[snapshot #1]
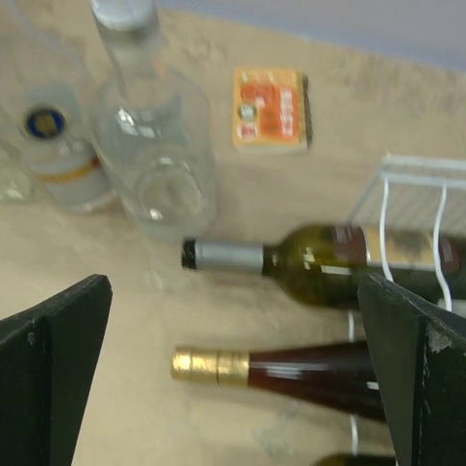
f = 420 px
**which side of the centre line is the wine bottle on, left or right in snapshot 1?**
right

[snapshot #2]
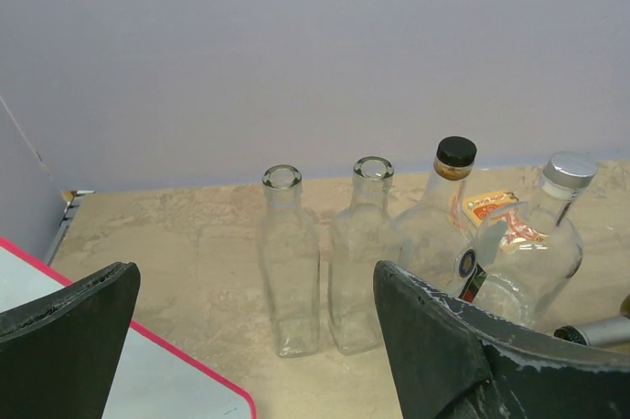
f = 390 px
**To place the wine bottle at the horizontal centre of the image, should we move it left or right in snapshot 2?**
left

